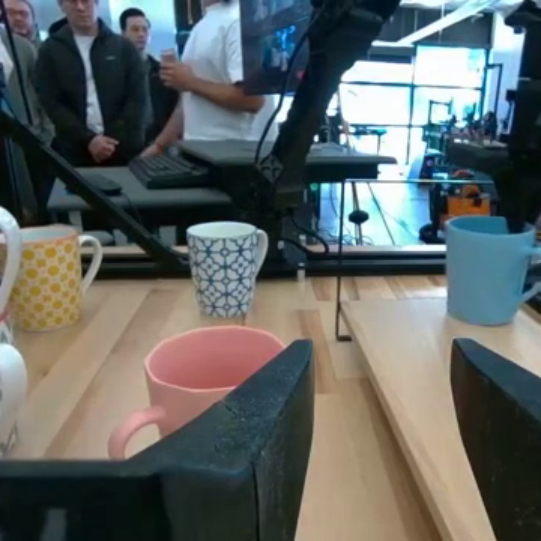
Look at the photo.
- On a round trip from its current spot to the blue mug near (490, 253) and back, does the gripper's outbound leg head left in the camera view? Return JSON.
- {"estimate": "no"}
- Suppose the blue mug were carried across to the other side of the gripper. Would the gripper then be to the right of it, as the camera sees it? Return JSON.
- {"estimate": "yes"}
